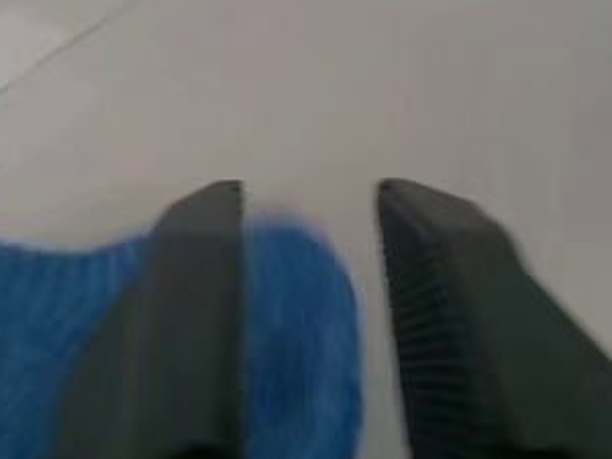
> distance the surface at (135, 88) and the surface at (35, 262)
Around 5.9 cm
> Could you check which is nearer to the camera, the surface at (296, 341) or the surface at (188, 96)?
The surface at (296, 341)
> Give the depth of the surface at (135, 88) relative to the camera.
Around 20.4 cm
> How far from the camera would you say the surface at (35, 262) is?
Around 16.6 cm
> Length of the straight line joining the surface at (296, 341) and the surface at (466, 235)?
Around 6.5 cm
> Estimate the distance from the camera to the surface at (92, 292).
Around 15.9 cm
